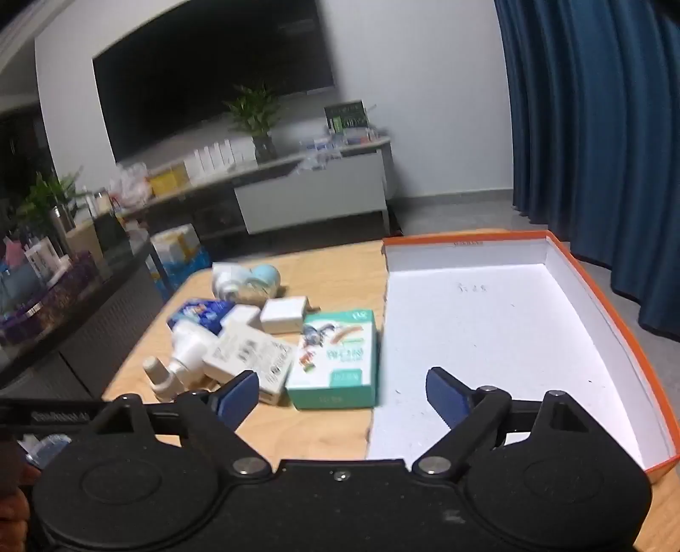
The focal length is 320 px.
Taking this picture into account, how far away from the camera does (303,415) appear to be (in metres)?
0.242

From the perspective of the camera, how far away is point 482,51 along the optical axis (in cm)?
106.7

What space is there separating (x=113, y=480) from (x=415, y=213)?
5.675ft

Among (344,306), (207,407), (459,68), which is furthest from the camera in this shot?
(459,68)

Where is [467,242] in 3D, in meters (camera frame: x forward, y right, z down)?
(0.362, 0.152, -0.068)

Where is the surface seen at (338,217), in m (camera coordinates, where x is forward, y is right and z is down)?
(1.209, -0.017, -0.315)

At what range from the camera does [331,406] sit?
0.236 m

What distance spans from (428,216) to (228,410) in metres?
1.662

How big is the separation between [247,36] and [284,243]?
1.106m

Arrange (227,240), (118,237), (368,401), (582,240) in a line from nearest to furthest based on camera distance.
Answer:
(368,401)
(118,237)
(582,240)
(227,240)

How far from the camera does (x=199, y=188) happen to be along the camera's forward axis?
4.177 feet

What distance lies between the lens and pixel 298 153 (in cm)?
146.3

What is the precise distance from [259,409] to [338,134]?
141.0 cm

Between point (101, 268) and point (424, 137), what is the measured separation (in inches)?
57.76

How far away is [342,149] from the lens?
1.203 meters

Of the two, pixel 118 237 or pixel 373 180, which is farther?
pixel 373 180

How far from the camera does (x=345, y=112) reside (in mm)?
1290

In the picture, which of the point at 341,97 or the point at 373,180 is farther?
the point at 341,97

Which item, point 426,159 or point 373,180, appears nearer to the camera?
point 373,180

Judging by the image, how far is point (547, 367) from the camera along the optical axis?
23.1cm

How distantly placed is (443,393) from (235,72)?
165.2 cm

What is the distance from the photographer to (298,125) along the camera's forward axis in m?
1.398

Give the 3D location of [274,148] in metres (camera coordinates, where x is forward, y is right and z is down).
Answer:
(1.288, -0.308, -0.673)
